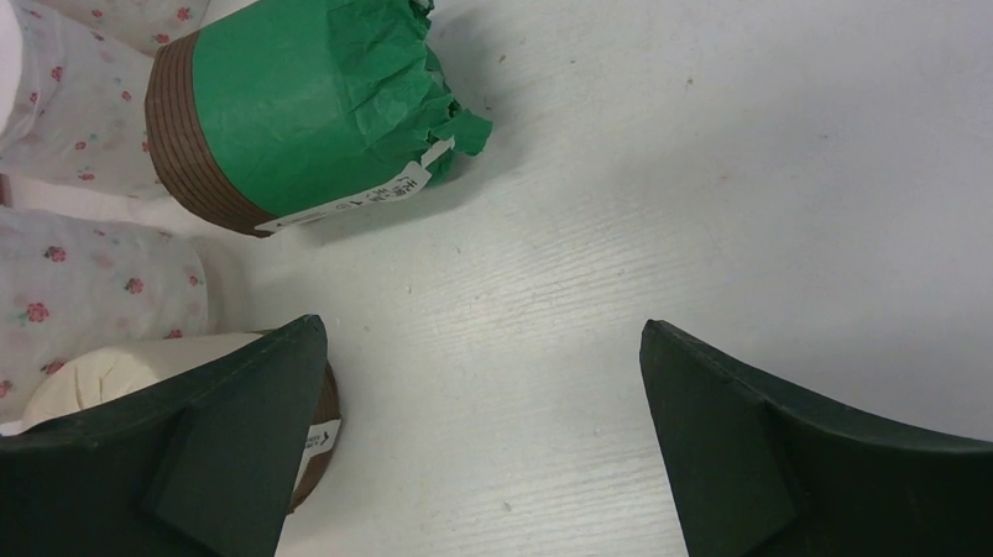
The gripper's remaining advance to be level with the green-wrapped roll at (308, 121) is 0.121 m.
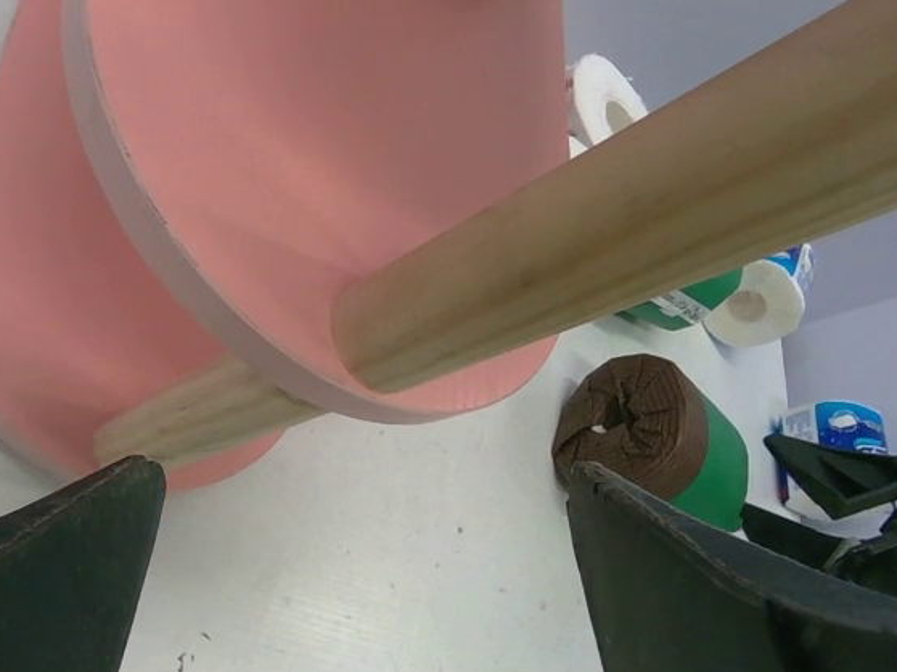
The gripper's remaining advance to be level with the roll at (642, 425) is 0.215 m.
